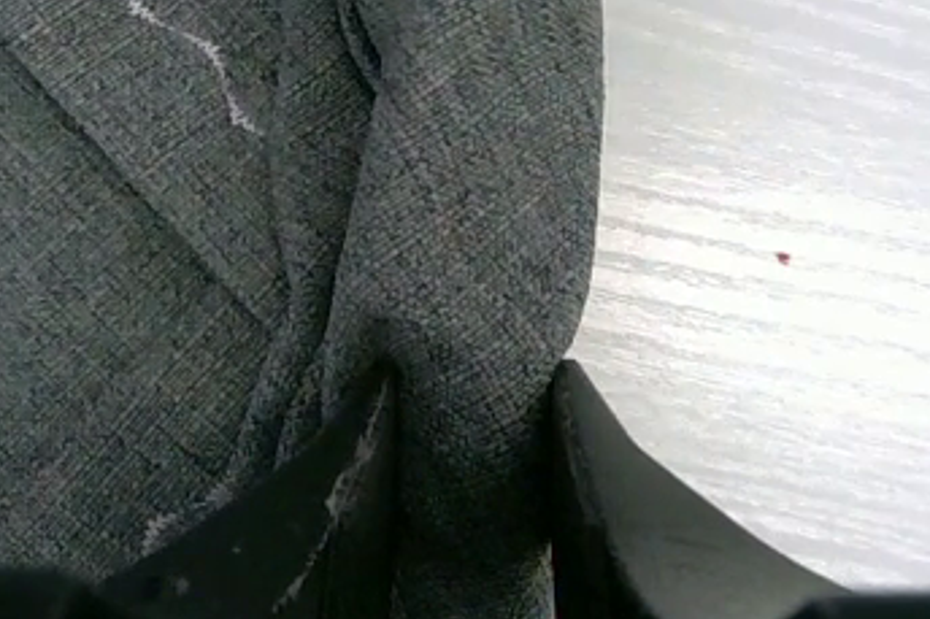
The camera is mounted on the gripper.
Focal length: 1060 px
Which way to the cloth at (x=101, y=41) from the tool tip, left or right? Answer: Left.
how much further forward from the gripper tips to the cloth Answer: 5.1 centimetres.
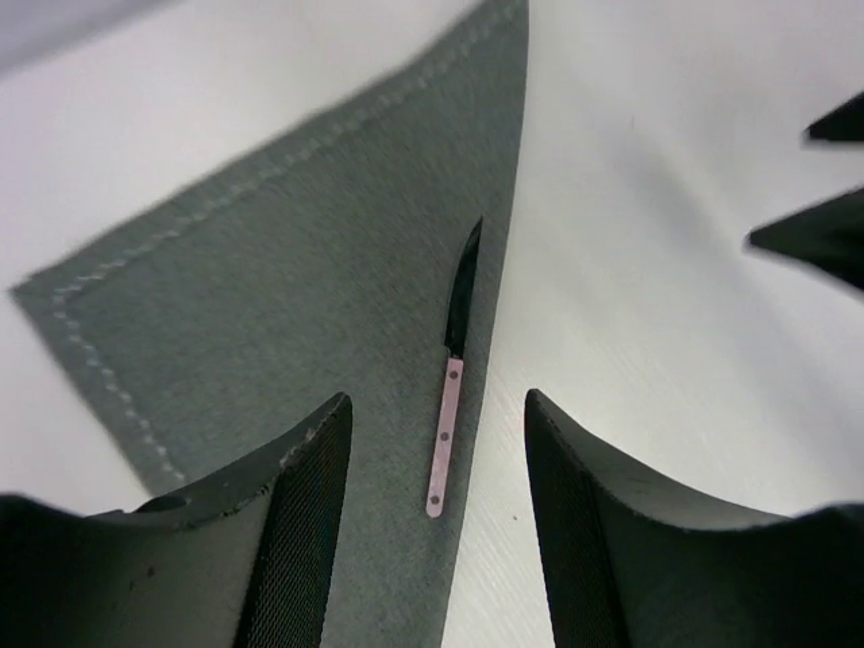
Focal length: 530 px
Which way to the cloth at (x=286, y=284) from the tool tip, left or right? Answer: Left.
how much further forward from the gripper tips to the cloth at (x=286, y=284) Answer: 20.2 centimetres.
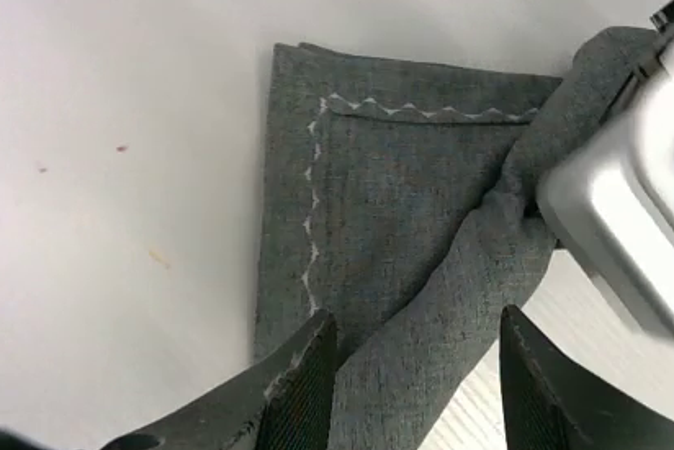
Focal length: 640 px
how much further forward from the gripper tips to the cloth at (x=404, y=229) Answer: 10.5 centimetres.
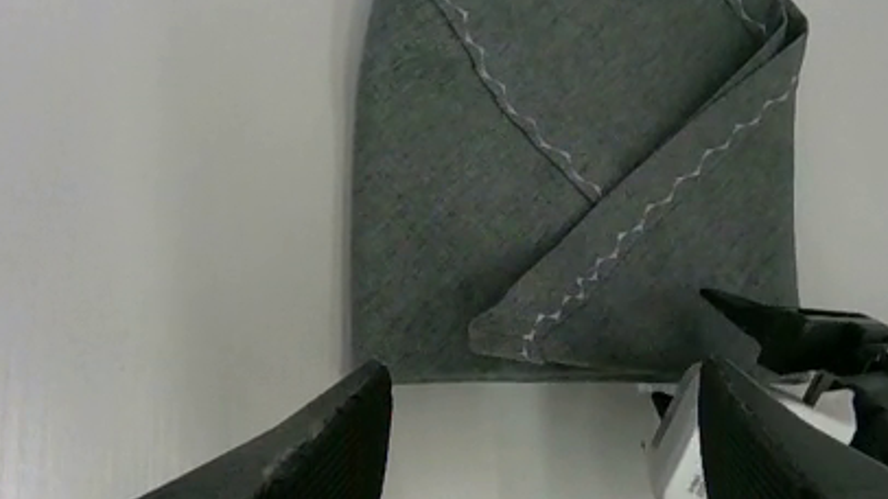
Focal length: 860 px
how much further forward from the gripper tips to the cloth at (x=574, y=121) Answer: 23.4 centimetres.
